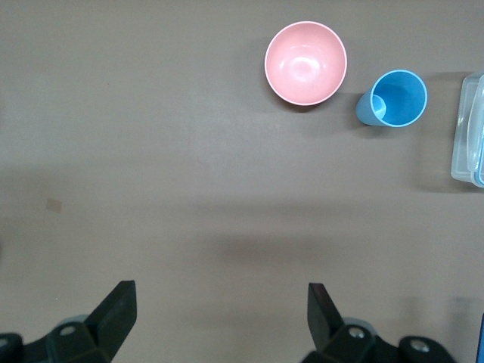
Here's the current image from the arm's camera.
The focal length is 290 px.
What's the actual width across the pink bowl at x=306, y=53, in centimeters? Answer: 13.8 centimeters
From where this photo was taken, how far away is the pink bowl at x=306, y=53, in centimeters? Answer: 52.1 centimeters
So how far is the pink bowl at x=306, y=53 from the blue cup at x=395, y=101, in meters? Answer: 0.178 meters
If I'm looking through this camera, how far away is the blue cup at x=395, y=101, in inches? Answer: 19.9 inches
